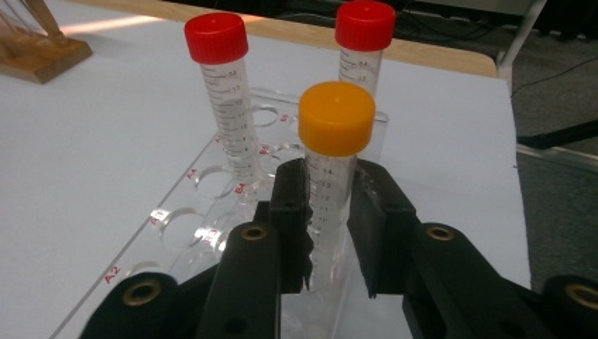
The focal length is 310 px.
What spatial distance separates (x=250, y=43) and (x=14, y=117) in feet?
0.79

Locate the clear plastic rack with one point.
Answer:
(175, 226)

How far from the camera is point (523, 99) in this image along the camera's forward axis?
1.32m

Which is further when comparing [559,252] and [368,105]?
[559,252]

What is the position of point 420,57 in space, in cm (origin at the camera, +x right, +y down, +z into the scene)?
(15.1, -13.7, 37.6)

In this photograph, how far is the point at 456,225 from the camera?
0.639 feet

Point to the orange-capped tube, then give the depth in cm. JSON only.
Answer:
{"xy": [332, 170], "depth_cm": 7.4}

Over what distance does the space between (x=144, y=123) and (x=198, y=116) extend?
46 mm

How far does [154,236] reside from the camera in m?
0.19

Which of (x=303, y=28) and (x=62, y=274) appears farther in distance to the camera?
(x=303, y=28)

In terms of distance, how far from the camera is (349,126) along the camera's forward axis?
0.06 metres

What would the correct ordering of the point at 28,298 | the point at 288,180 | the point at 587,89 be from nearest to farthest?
1. the point at 288,180
2. the point at 28,298
3. the point at 587,89

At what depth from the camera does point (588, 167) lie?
41.15 inches

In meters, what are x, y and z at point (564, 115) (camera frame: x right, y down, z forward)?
(1.095, -0.221, 1.250)

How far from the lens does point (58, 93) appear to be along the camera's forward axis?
0.30m

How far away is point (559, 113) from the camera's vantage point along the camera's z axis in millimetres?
1255

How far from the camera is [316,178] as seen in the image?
7.8cm

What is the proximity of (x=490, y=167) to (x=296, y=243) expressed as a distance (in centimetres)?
20.8

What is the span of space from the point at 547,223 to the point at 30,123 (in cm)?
119.4
